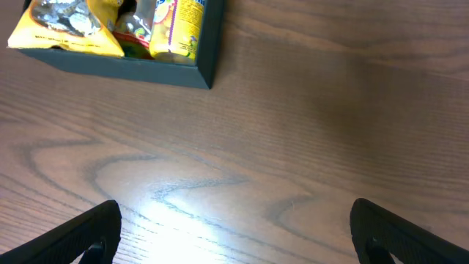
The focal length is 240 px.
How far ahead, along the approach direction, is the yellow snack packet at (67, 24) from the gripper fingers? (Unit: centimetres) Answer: 19.1 cm
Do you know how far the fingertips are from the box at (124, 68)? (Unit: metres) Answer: 0.230 m
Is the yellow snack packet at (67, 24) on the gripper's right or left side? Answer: left
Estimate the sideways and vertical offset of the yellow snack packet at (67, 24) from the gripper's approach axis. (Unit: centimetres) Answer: 16.9 cm to the left, 7.0 cm up
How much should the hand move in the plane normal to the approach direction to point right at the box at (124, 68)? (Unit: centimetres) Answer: 12.0 cm to the left, 2.5 cm up
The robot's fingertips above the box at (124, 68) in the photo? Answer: no
